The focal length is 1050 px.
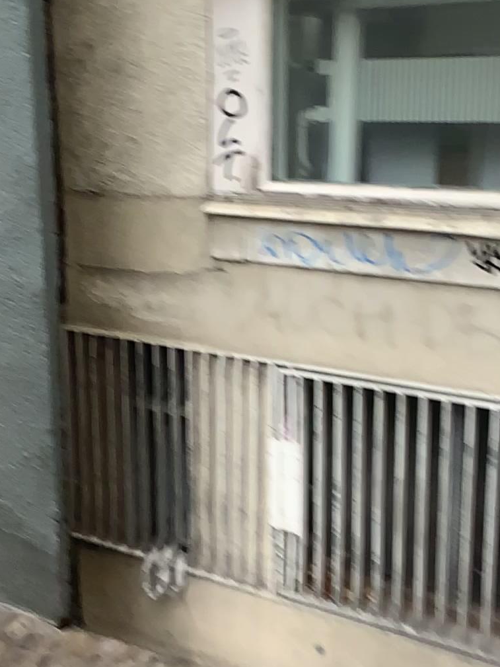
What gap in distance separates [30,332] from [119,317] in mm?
301

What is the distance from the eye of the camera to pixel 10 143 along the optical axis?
9.05 feet

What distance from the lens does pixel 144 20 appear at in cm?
251

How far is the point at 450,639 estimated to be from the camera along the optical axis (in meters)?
2.41

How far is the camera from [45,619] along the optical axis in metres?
3.12

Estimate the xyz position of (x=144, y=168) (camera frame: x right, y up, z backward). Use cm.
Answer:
(-26, 41, -260)

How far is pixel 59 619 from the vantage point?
3080 millimetres

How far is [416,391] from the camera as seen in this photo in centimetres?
235

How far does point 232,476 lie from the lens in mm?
2646

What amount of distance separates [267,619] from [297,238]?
972 millimetres

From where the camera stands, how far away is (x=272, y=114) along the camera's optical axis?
238cm

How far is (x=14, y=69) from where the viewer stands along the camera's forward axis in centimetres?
268

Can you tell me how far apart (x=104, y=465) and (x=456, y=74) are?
1.37m

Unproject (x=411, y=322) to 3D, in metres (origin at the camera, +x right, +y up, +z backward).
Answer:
(0.35, 0.02, -2.28)

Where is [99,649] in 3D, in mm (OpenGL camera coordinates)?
(-421, -881, -2936)
